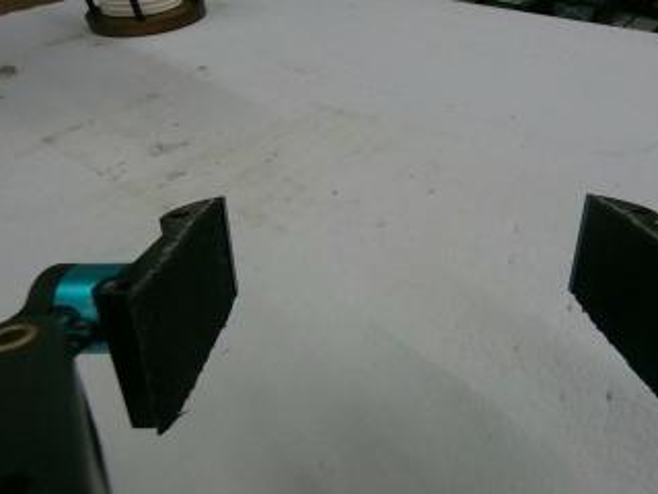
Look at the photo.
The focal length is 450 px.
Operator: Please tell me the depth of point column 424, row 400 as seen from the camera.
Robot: It's roughly 130 mm from the lens.
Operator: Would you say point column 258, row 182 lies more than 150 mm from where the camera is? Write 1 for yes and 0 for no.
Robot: 1
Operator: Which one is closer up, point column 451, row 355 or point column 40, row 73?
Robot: Point column 451, row 355, I think.
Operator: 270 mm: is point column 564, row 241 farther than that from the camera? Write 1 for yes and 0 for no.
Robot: 0
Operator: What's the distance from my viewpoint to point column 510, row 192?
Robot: It's 197 mm away.
